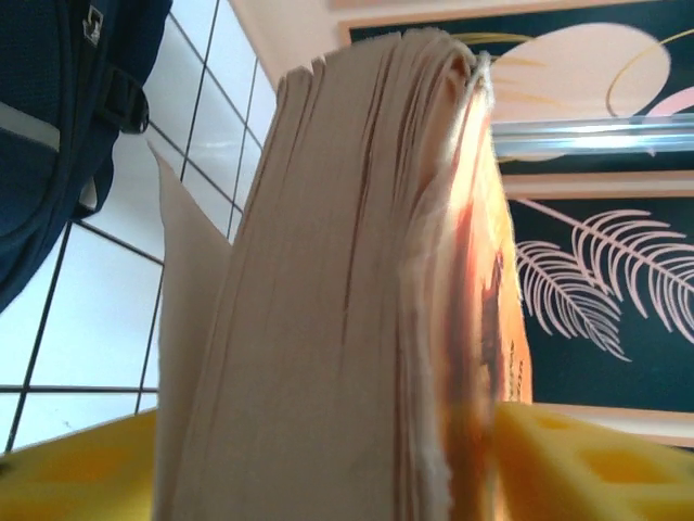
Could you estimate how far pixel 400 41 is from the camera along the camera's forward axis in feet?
0.287

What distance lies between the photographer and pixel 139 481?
61 millimetres

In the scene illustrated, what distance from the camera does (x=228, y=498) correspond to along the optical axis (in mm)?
61

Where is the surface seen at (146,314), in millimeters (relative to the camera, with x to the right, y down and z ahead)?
(-154, 40, 332)

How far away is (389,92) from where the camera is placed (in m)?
0.082

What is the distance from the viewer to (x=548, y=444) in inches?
2.74

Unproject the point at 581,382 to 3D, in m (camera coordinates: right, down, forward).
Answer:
(0.329, 0.166, 0.590)

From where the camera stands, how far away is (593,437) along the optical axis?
72mm

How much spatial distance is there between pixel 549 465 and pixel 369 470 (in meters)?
0.028

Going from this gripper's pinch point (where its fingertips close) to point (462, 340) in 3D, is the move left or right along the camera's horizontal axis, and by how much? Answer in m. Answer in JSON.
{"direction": "right", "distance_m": 0.021}

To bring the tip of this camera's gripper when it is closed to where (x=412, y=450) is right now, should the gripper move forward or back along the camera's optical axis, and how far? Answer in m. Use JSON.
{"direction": "back", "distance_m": 0.033}

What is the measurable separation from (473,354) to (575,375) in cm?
60.3

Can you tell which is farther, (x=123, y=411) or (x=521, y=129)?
(x=521, y=129)

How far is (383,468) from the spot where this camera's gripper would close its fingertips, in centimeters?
3.4

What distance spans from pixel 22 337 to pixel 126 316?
82 millimetres

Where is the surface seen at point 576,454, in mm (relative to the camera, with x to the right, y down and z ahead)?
(37, 31, 68)

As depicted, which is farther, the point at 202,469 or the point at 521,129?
the point at 521,129

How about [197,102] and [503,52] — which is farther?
[503,52]

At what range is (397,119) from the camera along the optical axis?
0.079 m

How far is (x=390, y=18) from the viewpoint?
1.667 ft

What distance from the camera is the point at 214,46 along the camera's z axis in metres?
0.426

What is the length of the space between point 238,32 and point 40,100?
1.194 feet

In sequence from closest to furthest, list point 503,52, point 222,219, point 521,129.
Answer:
point 222,219
point 503,52
point 521,129

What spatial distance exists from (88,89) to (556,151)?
2.222 ft

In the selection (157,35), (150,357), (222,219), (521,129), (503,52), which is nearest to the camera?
(157,35)

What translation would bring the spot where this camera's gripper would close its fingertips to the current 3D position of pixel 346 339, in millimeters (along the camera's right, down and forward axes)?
(-1, -22, -27)
